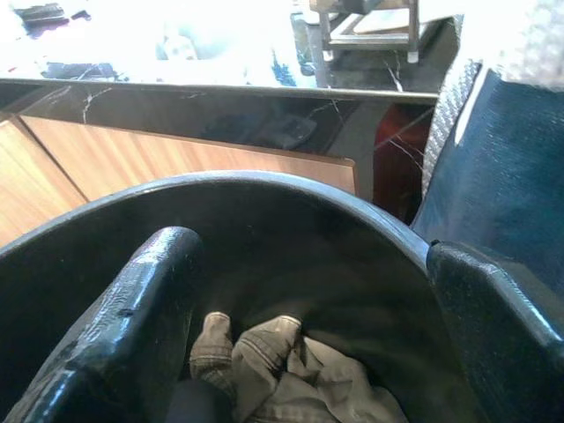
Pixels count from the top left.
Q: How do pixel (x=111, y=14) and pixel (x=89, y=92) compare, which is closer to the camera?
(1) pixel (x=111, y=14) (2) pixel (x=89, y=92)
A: (2) pixel (x=89, y=92)
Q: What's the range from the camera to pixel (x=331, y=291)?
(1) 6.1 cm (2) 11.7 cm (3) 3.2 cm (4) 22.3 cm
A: (4) 22.3 cm
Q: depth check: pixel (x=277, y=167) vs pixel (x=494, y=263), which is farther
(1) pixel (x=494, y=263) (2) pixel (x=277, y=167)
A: (2) pixel (x=277, y=167)
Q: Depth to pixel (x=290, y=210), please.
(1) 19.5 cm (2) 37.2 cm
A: (1) 19.5 cm
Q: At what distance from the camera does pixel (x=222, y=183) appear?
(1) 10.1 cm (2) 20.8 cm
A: (2) 20.8 cm
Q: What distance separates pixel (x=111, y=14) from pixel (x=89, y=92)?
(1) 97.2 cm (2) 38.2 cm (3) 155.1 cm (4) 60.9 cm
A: (2) 38.2 cm
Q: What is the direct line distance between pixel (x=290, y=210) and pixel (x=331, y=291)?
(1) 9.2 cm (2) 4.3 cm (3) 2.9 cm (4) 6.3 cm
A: (4) 6.3 cm
